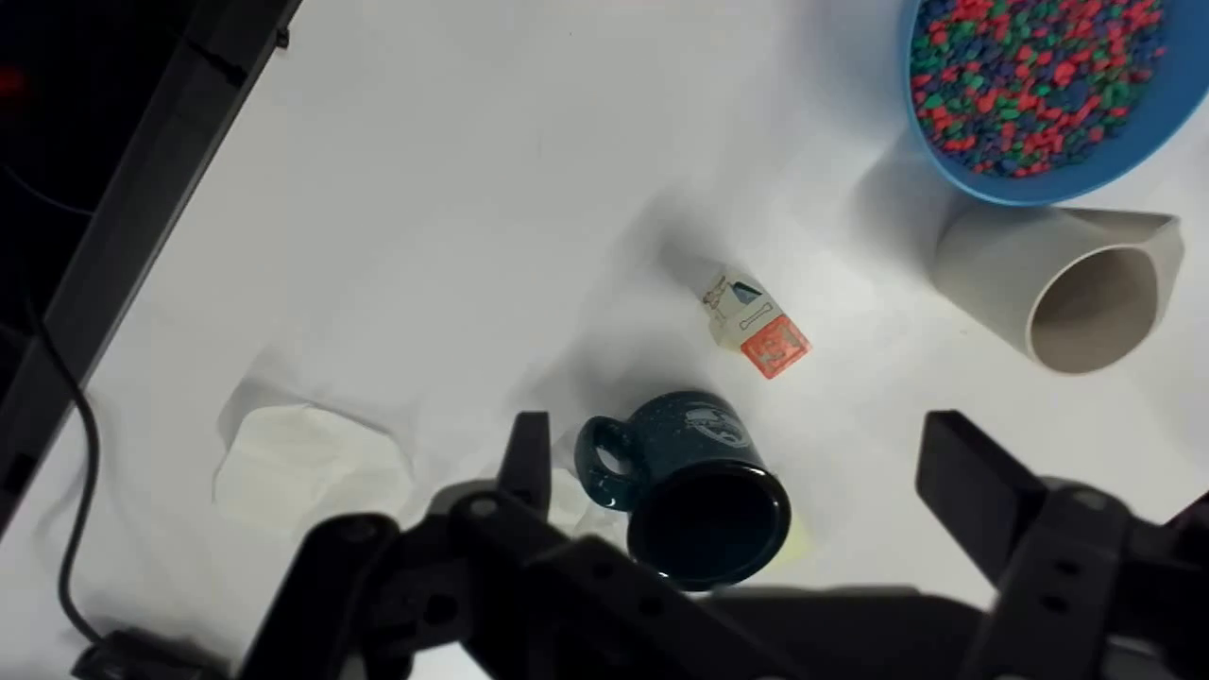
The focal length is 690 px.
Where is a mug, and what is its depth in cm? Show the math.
Position in the image: (706, 532)
Endpoints: (629, 523), (753, 445)
Size in the image = √((753 − 629)² + (523 − 445)²) = 146 px
True size ≈ 9.0 cm
Depth = focal length × true size ÷ size in the image = 690 × 9.0 ÷ 146 = 42.5 cm
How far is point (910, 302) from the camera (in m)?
0.475
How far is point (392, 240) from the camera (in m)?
0.416
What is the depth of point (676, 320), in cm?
46.1
